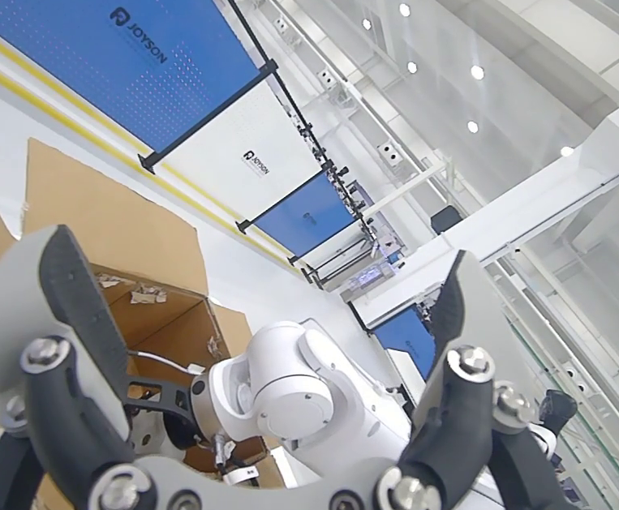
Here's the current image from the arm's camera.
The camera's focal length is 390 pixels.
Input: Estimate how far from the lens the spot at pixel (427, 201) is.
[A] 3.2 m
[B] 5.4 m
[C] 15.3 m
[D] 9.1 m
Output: D
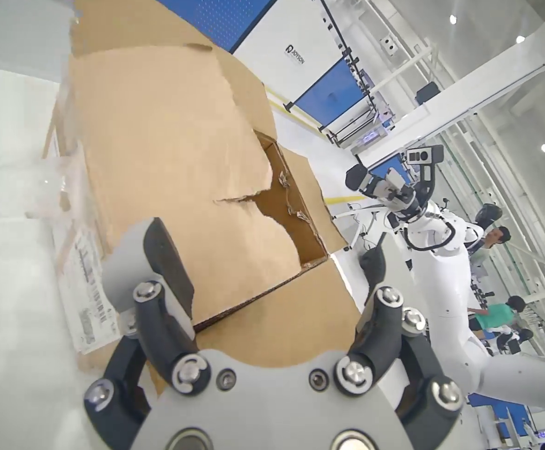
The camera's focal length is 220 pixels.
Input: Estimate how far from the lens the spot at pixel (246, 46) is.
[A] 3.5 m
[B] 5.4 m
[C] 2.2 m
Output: C
